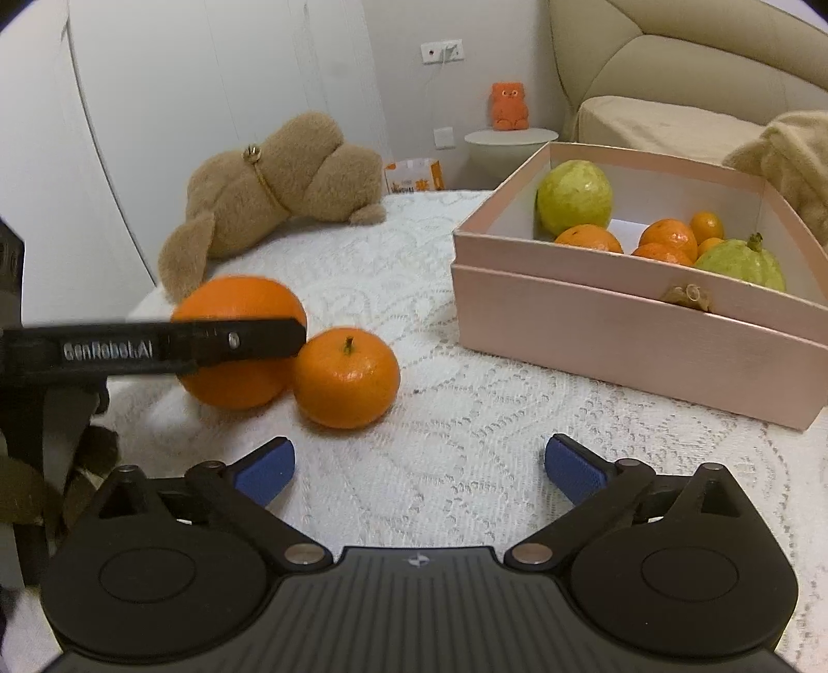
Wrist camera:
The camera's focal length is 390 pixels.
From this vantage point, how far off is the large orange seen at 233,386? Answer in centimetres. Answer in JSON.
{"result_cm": 17.6}

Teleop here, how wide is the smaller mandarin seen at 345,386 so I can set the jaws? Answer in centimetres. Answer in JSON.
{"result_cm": 5.0}

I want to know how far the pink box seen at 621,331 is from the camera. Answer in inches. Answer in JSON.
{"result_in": 6.4}

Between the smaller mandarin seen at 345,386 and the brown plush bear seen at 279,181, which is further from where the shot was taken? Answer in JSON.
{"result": "brown plush bear"}

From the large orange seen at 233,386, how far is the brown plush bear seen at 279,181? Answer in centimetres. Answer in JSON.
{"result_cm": 25.0}

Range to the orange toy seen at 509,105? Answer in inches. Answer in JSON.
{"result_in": 53.9}

